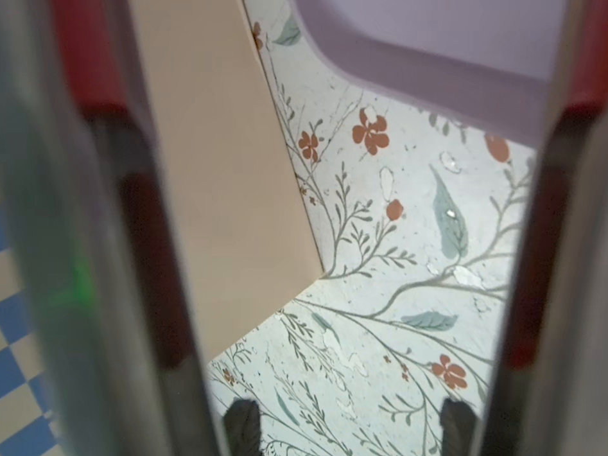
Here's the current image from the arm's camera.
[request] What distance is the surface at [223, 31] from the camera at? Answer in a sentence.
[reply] The surface at [223, 31] has a depth from the camera of 17.0 centimetres.
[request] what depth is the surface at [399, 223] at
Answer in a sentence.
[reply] The distance between the lens and the surface at [399, 223] is 16.2 centimetres.
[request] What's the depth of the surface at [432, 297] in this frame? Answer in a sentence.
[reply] The distance from the camera to the surface at [432, 297] is 16.5 centimetres.
